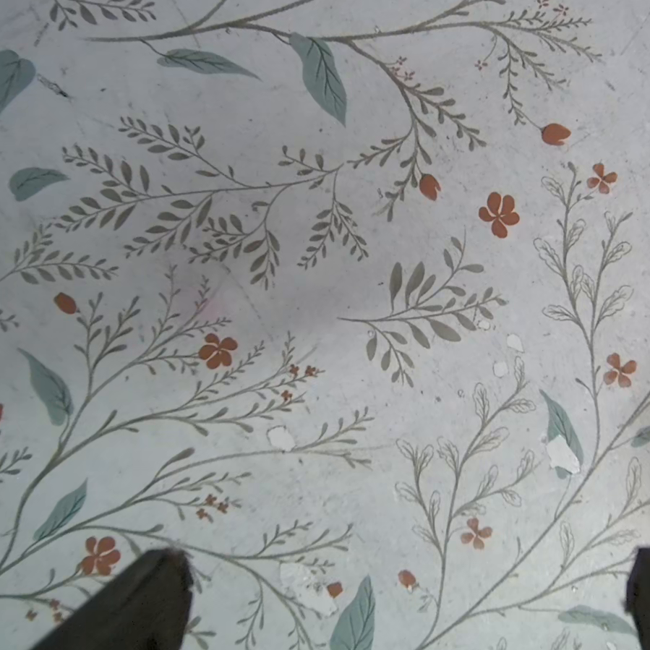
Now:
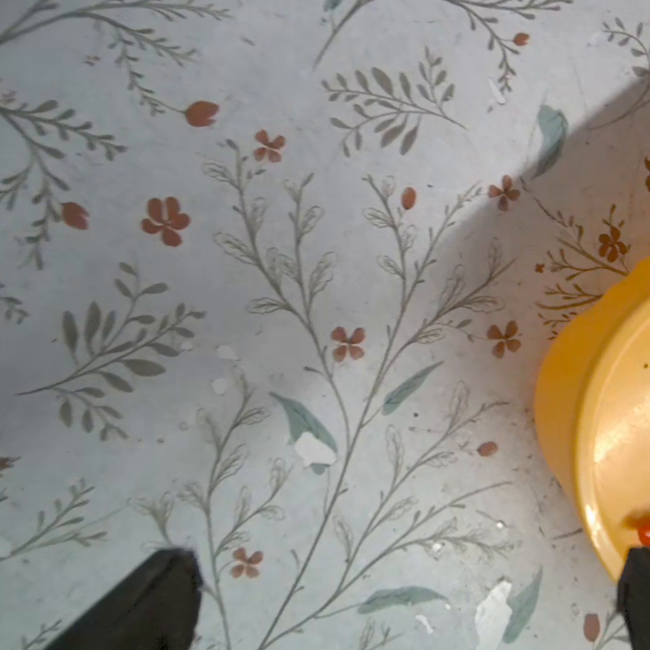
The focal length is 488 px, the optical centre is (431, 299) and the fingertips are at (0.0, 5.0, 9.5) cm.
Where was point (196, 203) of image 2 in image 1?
[528, 207]
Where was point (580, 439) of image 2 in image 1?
out of view
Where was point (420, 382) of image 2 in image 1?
out of view
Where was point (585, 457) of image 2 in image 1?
out of view
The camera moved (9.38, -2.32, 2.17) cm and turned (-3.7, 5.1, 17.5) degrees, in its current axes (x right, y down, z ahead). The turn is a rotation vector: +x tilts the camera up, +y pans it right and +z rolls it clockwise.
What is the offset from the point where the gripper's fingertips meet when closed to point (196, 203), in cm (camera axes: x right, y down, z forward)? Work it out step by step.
In image 1: (528, 207)
Lens distortion: small
Corrected for the turn = (528, 207) rotated by (3.7, -5.1, -17.5) degrees = (448, 157)
Disparity in x = 448 - 196 = 252 px
Pixels from centre = 448 - 431 = 17 px
Depth = (focal length * move right - pixels from centre * move ahead) / disparity = (488 * 9.38 - 17 * 2.17) / 252 = (4577.44 - 36.89) / 252 = 4540.55 / 252 = 18.0 cm
Right of the camera ≈ -8.6 cm
Down from the camera ≈ -3.3 cm
Offset = (right, down, depth) - fingertips = (-8.6, -3.3, 18.0) - (0.0, 5.0, 9.5) = (-8.6, -8.3, 8.5) cm
Would the fingertips close on that exact spot? no
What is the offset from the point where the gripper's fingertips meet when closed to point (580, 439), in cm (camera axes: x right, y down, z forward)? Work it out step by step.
In image 1: out of view, so can't triangulate
Estimated depth ≈ 13.0 cm
Right of the camera ≈ 4.0 cm
Down from the camera ≈ 3.5 cm
Offset = (right, down, depth) - fingertips = (4.0, 3.5, 13.0) - (0.0, 5.0, 9.5) = (4.0, -1.5, 3.5) cm
Would the fingertips close on that exact spot? no
